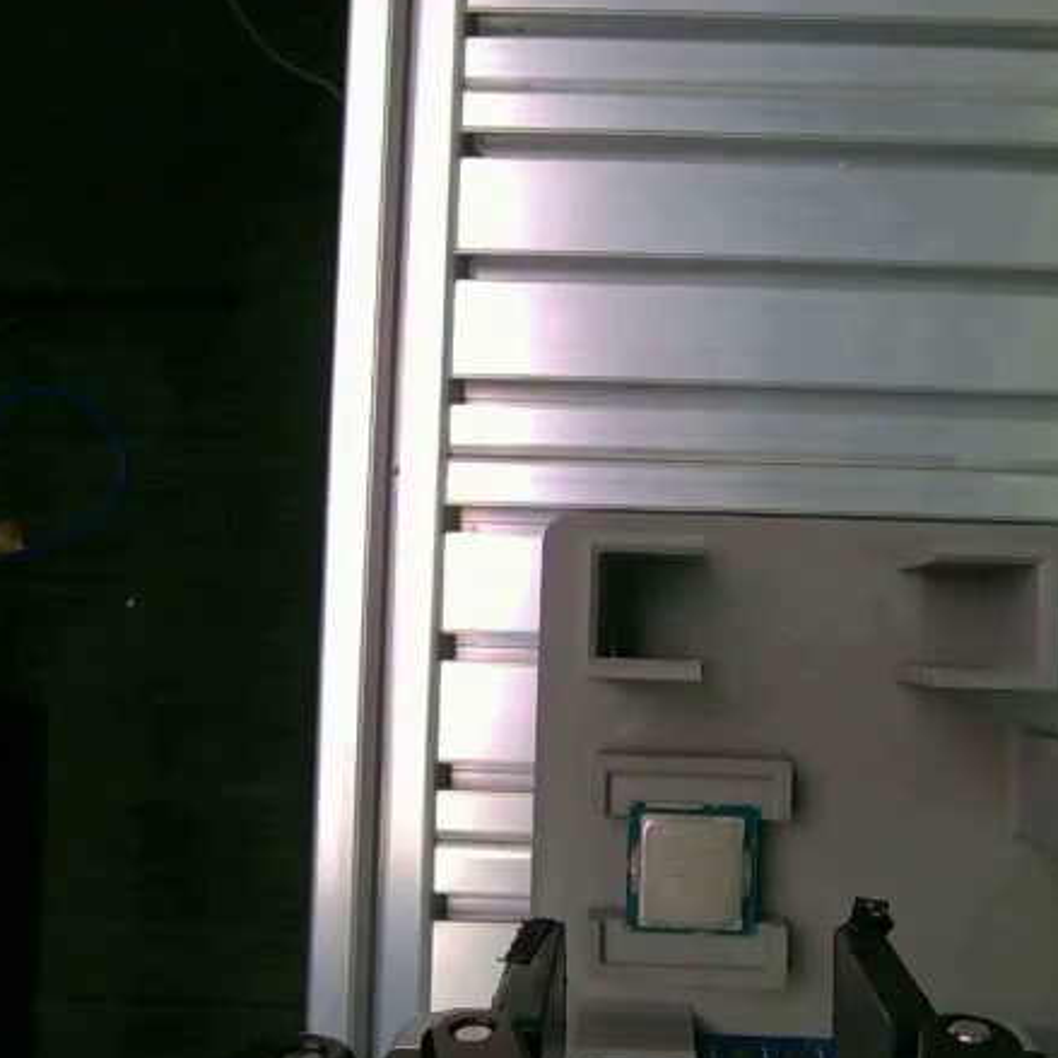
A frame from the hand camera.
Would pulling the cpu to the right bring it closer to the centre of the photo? no
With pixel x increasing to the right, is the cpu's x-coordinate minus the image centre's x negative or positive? positive
